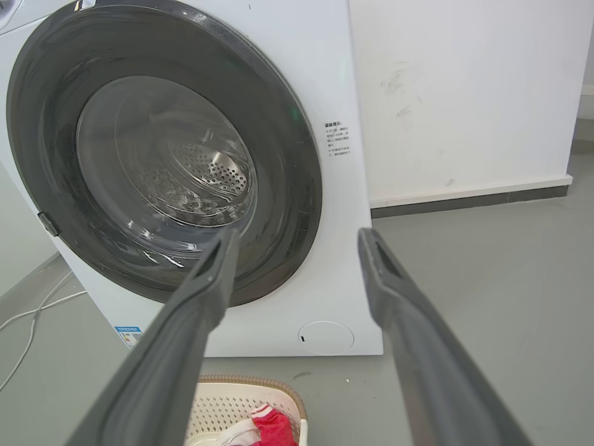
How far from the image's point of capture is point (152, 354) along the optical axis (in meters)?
0.067

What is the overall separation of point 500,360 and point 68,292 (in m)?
1.425

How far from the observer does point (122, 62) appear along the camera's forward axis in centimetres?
38.0

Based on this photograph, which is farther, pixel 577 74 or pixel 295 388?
pixel 577 74

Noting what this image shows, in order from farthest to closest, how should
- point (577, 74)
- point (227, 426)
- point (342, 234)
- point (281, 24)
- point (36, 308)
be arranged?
point (36, 308) → point (577, 74) → point (227, 426) → point (342, 234) → point (281, 24)

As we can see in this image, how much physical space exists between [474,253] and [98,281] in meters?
0.972

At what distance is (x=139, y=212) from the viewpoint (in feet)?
1.935

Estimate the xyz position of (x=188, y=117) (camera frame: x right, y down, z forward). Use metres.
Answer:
(-0.170, -0.165, 0.470)

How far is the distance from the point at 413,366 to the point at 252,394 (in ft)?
1.801

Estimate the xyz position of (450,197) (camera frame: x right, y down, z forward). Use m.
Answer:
(0.526, -0.090, 1.055)

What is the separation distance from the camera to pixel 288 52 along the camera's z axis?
36.6 centimetres

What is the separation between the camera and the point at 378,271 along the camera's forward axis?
0.090 meters

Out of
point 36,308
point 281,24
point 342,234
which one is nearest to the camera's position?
point 281,24

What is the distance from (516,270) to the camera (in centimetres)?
80.4

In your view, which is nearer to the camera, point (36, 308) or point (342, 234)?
point (342, 234)

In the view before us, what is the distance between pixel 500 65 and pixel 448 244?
20.99 inches

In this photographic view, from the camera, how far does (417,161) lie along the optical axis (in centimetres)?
101.6

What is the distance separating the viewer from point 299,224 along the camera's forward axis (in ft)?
1.461

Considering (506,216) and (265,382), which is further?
(506,216)

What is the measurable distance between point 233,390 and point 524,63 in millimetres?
1102

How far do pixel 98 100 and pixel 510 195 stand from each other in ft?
3.899

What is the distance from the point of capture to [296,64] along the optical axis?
371 millimetres

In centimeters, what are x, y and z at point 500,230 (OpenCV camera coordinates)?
(63.2, 2.3, 94.8)
